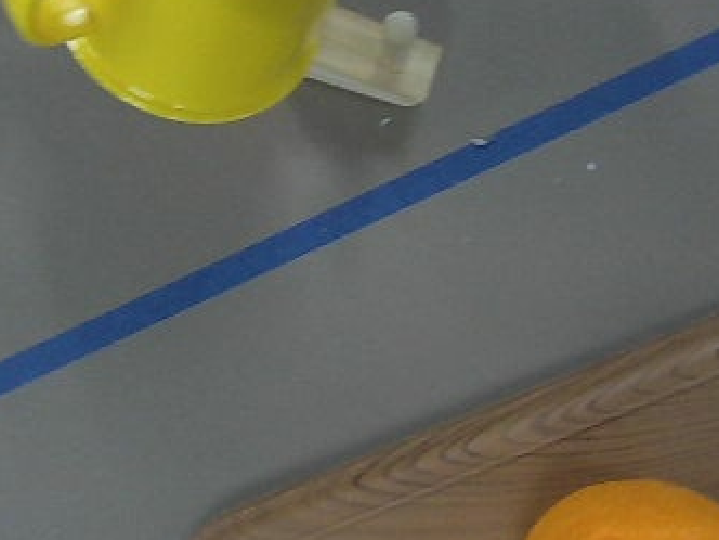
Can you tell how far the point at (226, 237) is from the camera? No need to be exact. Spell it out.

three hundred twenty-four millimetres

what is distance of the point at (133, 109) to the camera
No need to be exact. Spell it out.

three hundred twenty-three millimetres

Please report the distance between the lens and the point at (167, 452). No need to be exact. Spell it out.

three hundred twenty-two millimetres

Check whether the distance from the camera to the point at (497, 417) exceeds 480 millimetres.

no

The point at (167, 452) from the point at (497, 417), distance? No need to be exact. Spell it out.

one hundred four millimetres

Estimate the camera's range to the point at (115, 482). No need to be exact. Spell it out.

three hundred twenty-two millimetres

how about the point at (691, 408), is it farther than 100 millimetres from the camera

yes

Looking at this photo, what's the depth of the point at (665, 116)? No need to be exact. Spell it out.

three hundred twenty-eight millimetres

